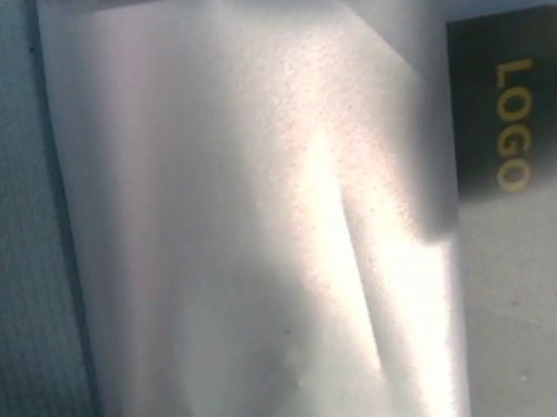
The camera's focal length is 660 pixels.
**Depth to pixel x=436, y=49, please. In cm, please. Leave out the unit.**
7.4

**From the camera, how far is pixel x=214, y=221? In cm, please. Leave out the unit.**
7.5

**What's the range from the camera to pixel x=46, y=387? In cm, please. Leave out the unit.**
7.9

